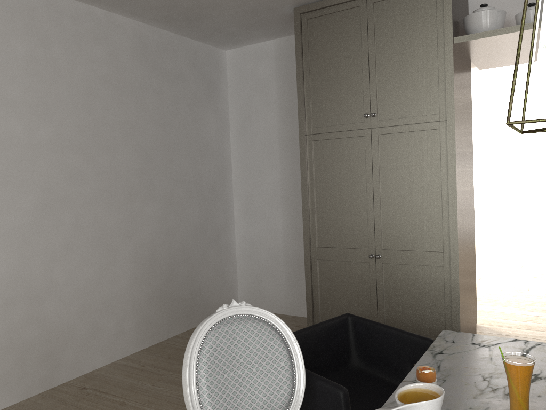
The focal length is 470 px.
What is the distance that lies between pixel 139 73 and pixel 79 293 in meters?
1.59

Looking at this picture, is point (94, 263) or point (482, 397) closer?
point (482, 397)

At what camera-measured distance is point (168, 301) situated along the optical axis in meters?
3.65

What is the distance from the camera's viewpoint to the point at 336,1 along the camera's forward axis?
313cm

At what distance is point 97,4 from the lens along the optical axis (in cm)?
307

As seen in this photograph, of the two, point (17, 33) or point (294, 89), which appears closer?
point (17, 33)

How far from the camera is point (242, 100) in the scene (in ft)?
13.9

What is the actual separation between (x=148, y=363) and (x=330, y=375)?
1.67 meters

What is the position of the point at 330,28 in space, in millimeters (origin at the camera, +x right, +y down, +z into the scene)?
(391, -1194, 3194)

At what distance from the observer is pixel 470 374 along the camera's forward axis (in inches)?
54.8

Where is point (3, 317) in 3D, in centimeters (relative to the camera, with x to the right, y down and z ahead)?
(-148, 62, 260)

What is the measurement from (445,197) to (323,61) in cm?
123

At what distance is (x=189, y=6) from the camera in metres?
3.19

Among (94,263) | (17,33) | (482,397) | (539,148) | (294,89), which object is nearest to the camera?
(482,397)

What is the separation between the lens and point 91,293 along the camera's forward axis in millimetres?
3074

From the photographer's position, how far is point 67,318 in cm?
293

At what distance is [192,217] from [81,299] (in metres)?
1.16

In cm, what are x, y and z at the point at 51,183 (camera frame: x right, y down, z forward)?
(-133, -13, 285)

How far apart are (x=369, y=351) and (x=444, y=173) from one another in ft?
4.45

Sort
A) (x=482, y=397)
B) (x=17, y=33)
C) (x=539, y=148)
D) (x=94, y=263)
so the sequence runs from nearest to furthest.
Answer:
(x=482, y=397)
(x=17, y=33)
(x=94, y=263)
(x=539, y=148)

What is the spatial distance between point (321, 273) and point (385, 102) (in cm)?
124

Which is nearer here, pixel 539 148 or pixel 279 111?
pixel 279 111

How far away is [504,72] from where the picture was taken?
6.40m
